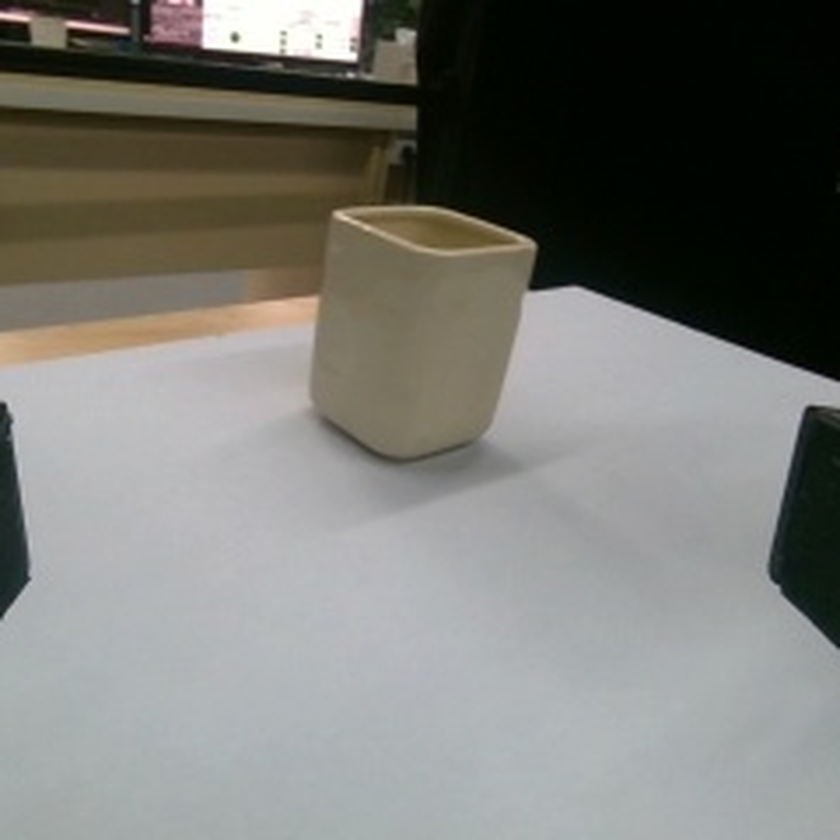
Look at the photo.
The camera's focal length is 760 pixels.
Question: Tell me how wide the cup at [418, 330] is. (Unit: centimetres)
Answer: 9.7 centimetres wide.

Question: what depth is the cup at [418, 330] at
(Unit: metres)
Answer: Approximately 0.339 metres.

